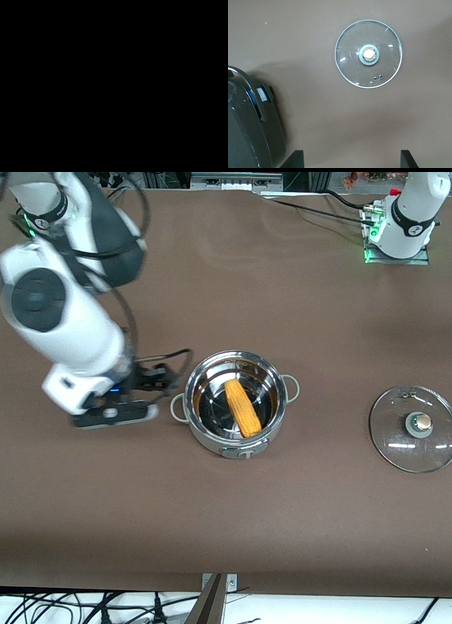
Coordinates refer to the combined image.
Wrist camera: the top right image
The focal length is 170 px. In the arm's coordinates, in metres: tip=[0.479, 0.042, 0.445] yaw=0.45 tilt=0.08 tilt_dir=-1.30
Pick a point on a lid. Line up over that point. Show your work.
Lid: at (368, 54)
Spot straight below the gripper: (361, 88)
Error right in the image: about 0.025 m
Error up in the image: about 0.119 m
Image right, in the arm's axes = (cos(yaw), sin(yaw)) = (cos(0.45), sin(0.45)) = (0.900, 0.435)
Image up, in the arm's axes = (-sin(yaw), cos(yaw)) = (-0.435, 0.900)
Move = error right * image right + error up * image up = 0.025 * (0.900, 0.435) + 0.119 * (-0.435, 0.900) = (-0.029, 0.118) m
Goal = tip + move = (0.479, 0.042) + (-0.029, 0.118) = (0.450, 0.160) m
Distance to move = sqrt((-0.029)^2 + 0.118^2) = 0.122 m
Lined up already (within 0.02 m)? 0.122 >= 0.02, so no
